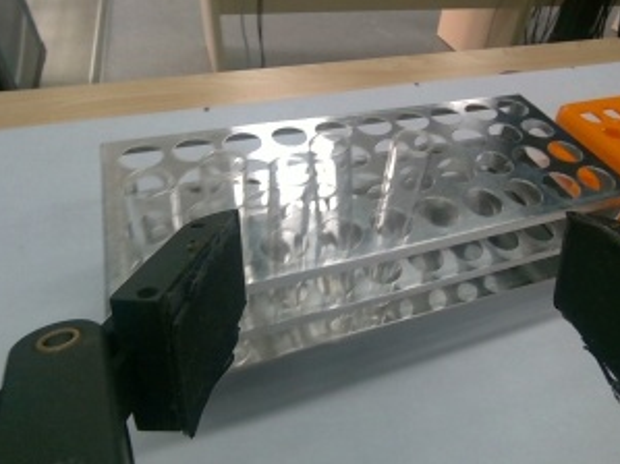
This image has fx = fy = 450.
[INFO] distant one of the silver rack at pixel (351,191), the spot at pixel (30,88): the spot at pixel (30,88)
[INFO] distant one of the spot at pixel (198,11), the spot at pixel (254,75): the spot at pixel (198,11)
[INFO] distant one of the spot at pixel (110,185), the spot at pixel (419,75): the spot at pixel (419,75)
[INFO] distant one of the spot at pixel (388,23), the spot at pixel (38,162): the spot at pixel (388,23)
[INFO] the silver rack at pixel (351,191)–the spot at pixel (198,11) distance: 249.5 cm
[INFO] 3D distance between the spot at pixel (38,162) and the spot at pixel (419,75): 36.9 cm
